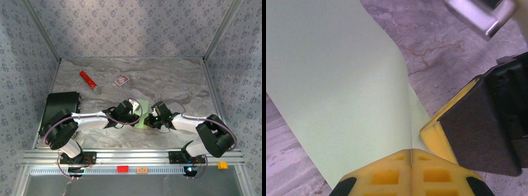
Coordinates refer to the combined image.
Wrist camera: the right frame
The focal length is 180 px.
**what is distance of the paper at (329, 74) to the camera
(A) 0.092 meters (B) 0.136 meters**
B

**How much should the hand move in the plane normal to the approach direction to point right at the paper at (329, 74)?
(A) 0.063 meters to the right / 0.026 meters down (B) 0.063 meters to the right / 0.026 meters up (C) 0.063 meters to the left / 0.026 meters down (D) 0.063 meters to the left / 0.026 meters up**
D

